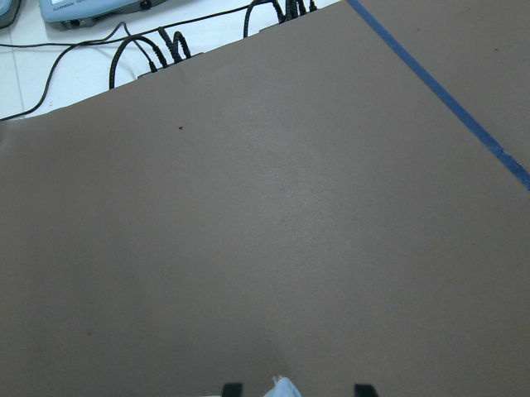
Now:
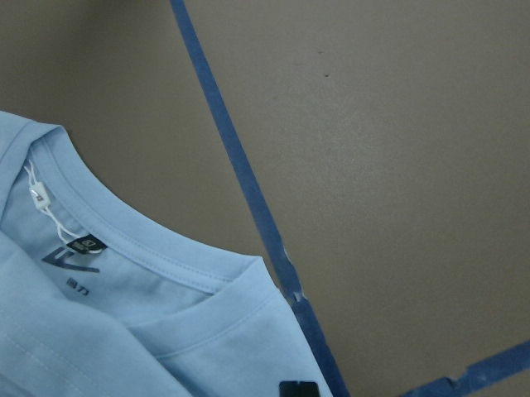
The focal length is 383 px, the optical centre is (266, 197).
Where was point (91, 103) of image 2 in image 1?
out of view
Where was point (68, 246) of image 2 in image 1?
out of view
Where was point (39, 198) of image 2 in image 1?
out of view
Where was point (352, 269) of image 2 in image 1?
out of view
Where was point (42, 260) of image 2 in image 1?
out of view
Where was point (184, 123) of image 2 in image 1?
out of view
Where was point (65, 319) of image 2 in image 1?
out of view
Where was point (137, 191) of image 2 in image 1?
out of view
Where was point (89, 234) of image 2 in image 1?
out of view
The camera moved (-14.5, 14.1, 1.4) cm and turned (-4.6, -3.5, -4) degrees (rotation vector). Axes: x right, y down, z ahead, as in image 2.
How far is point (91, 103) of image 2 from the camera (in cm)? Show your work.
Match in image 1: out of view, so can't triangulate
Estimated depth ≈ 26.4 cm
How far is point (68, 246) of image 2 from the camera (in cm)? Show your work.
Match in image 1: out of view, so can't triangulate
Estimated depth ≈ 20.6 cm
